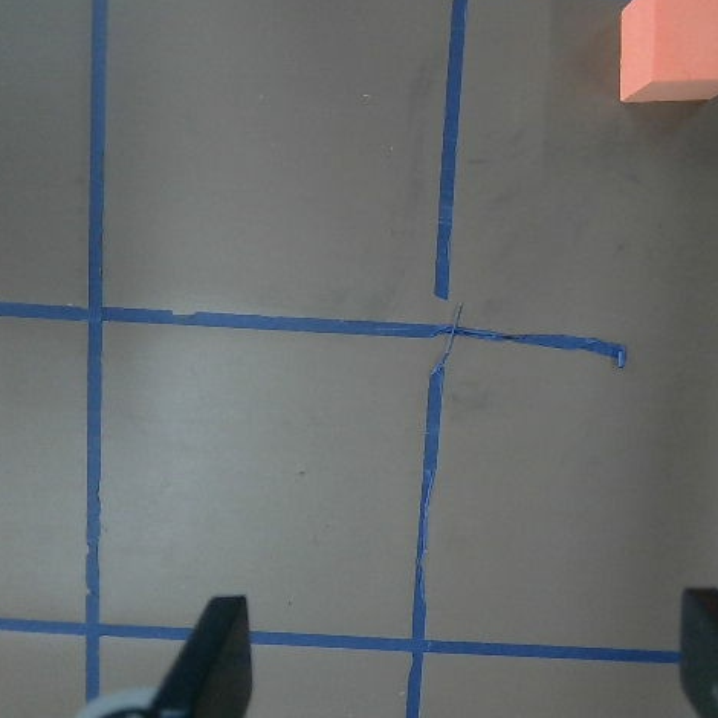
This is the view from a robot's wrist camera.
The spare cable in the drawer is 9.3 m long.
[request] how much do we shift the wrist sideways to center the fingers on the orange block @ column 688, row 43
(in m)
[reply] 0.154 m to the right
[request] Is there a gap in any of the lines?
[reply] Yes, there is a gap.
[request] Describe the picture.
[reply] A grey surface is marked with a grid of blue tape, partly twisted and broken, with a salmon-coloured block at the top right and dark gripper fingers at the bottom.
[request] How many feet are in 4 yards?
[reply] There are 12 feet in 4 yards.
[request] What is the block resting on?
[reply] The block is resting on a flat grey surface.
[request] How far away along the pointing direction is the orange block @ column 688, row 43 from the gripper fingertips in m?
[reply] Approx. 0.292 m
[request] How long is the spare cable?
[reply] The spare cable is 9.3 m long.
